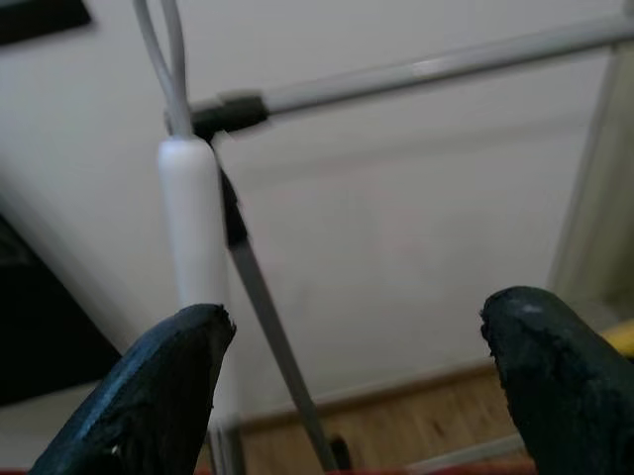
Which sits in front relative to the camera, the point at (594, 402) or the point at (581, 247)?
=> the point at (594, 402)
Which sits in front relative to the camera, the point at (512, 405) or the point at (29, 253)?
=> the point at (512, 405)
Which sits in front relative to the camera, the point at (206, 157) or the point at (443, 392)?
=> the point at (206, 157)
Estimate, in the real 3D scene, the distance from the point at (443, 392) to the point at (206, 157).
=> 893 mm
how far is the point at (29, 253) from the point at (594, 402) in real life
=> 587 mm
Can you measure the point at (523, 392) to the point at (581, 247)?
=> 878 mm
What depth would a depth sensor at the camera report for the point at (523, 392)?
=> 82 mm
